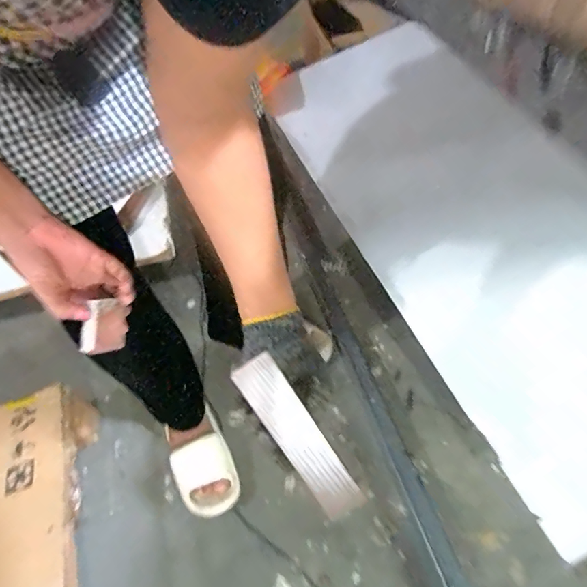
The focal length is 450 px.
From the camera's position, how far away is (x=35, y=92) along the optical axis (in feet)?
1.49

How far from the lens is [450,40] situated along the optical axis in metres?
0.29

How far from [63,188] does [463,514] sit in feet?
2.69

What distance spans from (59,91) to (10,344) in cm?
95.2

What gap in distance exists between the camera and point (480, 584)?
0.73 m

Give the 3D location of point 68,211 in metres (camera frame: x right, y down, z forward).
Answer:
(-0.255, -0.093, 0.509)

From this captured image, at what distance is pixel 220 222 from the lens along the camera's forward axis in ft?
1.43

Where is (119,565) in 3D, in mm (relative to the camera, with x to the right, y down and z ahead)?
(-326, 510, 843)

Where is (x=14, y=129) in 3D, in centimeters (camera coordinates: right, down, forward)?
(-28.4, -16.7, 45.8)

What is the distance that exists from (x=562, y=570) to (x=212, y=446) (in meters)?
0.65

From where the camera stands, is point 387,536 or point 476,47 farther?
point 387,536

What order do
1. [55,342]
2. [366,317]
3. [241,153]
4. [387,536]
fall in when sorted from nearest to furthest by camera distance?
[241,153], [387,536], [366,317], [55,342]

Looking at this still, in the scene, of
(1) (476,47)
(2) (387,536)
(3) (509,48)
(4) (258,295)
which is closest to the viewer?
(3) (509,48)

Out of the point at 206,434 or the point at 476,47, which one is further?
the point at 206,434

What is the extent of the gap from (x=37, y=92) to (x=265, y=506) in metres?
0.76

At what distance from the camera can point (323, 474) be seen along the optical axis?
0.42m

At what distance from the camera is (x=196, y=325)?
113.8 cm

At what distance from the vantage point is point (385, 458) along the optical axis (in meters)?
0.86

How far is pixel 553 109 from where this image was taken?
225 mm

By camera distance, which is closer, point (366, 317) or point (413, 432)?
point (413, 432)

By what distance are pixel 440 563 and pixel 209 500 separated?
0.42m

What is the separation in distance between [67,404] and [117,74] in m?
0.64

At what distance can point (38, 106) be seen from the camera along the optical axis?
18.14 inches
